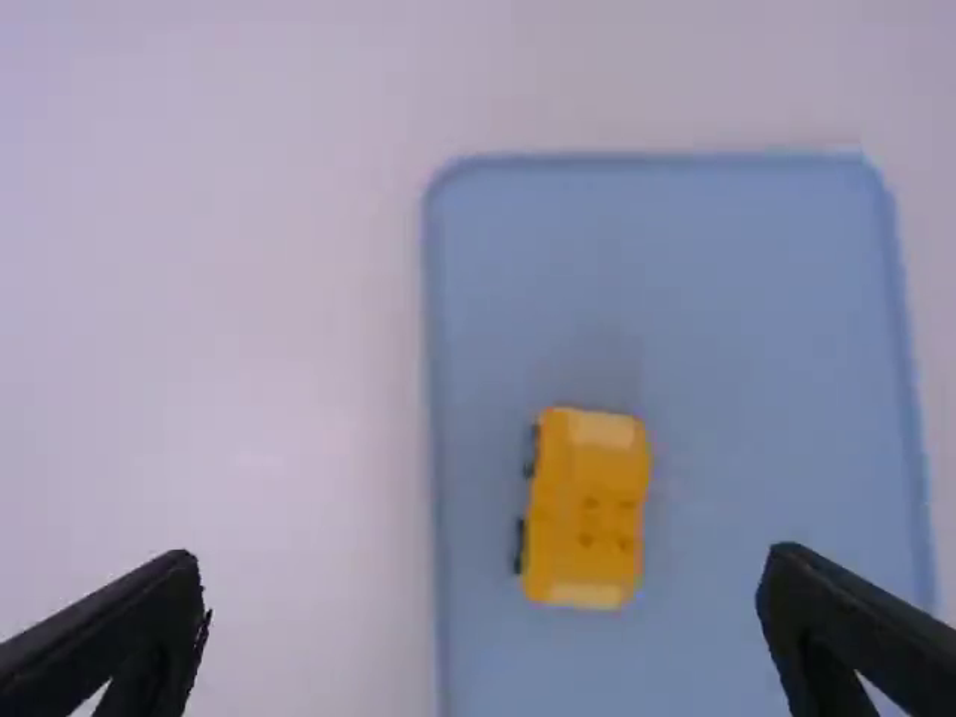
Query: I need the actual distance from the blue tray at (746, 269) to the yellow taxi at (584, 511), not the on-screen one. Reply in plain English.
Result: Straight line: 17.7 cm.
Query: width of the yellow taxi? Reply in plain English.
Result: I'd estimate 5.6 cm.
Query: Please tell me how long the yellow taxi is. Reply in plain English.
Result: Looks like 9.3 cm.
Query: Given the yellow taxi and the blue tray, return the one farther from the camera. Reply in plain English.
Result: The blue tray lies farther out.
